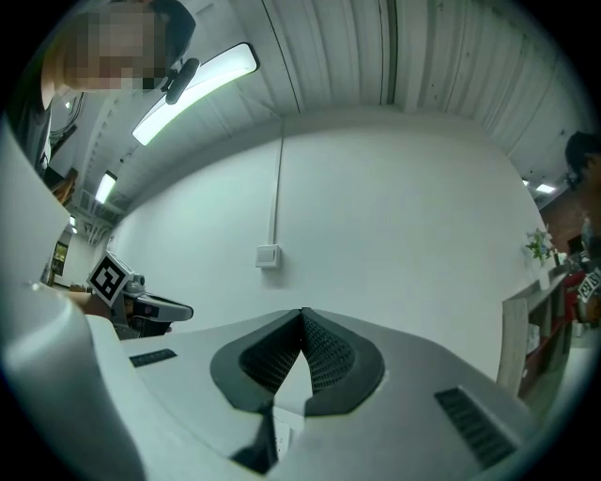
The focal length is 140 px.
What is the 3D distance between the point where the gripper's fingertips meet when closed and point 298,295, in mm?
408

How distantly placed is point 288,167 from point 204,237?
0.61 m

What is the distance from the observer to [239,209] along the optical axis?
709 millimetres

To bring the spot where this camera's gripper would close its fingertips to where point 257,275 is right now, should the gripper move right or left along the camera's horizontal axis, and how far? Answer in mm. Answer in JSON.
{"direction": "left", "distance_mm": 169}

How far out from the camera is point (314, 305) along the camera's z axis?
462 millimetres

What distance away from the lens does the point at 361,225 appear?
523mm

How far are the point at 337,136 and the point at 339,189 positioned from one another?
1.452ft

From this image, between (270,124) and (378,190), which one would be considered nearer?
(378,190)

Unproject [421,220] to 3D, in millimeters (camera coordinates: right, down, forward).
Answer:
(482, -81, 469)

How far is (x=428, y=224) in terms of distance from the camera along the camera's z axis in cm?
45.4

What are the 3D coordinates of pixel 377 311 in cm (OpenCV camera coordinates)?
(25.2, 23.4, 40.6)

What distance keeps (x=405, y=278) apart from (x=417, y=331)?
0.614 ft

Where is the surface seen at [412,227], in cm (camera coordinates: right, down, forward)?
(43.4, -4.9, 46.9)

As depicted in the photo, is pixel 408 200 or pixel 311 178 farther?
pixel 311 178

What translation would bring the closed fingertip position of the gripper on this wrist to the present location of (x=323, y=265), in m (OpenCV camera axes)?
(0.088, 0.038, 0.399)

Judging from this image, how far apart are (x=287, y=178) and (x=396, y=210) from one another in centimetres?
53.9

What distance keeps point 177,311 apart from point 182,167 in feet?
5.82

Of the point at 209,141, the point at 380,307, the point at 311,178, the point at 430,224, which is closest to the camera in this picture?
the point at 380,307

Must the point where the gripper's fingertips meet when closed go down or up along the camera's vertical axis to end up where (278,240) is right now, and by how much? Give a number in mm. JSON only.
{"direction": "up", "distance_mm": 50}

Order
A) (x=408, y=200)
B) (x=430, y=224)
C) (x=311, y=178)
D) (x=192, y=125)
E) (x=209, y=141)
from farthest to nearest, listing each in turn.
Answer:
(x=209, y=141)
(x=192, y=125)
(x=311, y=178)
(x=408, y=200)
(x=430, y=224)

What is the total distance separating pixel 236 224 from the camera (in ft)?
2.23

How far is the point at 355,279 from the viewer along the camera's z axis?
1.514 feet

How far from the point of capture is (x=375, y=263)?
463 mm

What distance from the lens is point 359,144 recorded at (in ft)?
2.26

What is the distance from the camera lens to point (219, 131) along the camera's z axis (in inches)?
43.04

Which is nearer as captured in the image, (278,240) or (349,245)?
(349,245)

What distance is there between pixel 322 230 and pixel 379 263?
9.67 inches
